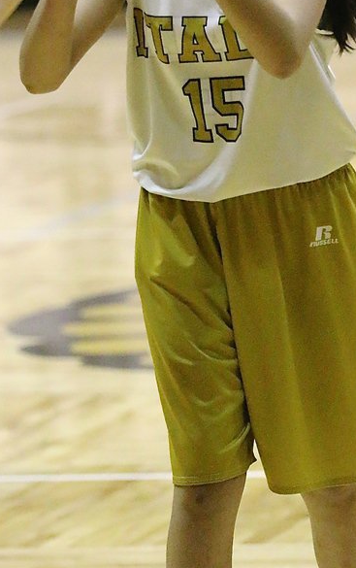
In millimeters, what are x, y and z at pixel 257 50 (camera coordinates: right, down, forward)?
(103, -301, 4780)

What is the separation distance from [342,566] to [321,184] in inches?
24.1

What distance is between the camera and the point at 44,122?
21181mm

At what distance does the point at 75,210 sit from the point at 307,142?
10347mm

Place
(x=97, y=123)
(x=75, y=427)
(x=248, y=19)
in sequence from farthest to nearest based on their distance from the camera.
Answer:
(x=97, y=123) → (x=75, y=427) → (x=248, y=19)

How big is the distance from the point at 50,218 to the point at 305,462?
32.8 ft

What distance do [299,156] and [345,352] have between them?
1.02 ft

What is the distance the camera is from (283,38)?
4784 mm

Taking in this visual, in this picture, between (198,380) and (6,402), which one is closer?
(198,380)

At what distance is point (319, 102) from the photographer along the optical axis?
17.6 ft

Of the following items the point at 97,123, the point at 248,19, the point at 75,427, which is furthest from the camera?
the point at 97,123

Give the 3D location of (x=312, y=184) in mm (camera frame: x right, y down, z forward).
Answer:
(198, -145, 5428)

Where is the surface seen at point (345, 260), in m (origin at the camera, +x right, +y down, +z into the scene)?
(0.25, -0.03, 5.46)

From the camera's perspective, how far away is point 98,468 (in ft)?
29.5

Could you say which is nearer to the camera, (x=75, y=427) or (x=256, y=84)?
(x=256, y=84)

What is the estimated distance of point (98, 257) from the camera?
13778 millimetres

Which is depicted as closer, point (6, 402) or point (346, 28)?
point (346, 28)

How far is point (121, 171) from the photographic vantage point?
17.7 metres

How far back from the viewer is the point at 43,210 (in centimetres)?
1582

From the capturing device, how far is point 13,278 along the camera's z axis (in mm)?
13211

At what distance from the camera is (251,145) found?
5308 millimetres

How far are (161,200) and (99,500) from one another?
3116 millimetres

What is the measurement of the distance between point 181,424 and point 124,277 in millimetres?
7719
